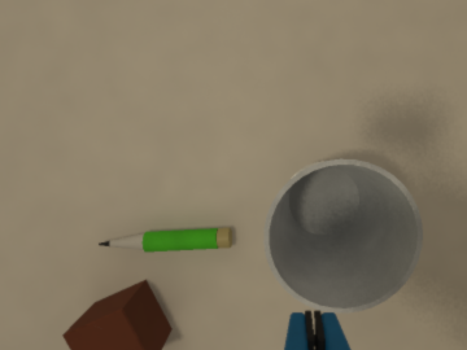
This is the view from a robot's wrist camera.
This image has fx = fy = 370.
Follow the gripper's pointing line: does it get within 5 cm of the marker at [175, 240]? No
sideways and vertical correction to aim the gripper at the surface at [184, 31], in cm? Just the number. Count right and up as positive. -8.7, +12.9
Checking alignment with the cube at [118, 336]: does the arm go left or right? left
